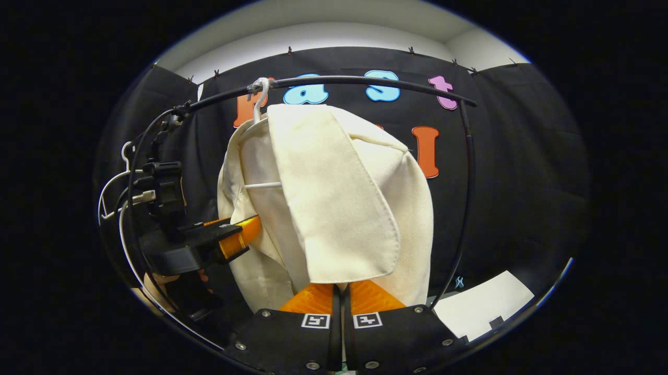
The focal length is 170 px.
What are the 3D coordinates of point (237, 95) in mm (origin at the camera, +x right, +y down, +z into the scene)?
(-162, -178, 188)

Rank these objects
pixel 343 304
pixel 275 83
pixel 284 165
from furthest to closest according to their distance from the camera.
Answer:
pixel 275 83 → pixel 284 165 → pixel 343 304

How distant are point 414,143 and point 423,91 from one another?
0.57m

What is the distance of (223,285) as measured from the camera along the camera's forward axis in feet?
2.22

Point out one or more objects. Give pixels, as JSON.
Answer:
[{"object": "white sheet", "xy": [480, 304]}]

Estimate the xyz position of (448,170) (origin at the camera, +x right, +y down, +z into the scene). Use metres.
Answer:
(0.634, -0.132, 0.776)

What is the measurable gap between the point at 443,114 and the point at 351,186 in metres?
0.99

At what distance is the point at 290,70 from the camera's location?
706mm

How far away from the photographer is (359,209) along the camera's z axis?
11.0cm

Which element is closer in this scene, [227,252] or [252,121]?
[227,252]

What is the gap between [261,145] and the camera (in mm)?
207

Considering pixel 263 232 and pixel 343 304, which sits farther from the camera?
pixel 263 232

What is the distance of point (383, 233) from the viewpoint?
0.334 ft

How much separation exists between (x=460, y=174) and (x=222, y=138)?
58.85 inches

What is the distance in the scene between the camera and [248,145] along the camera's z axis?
216 mm

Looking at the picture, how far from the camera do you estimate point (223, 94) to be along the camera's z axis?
0.585ft

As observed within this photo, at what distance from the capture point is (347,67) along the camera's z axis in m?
0.69

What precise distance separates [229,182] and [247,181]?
0.03 meters
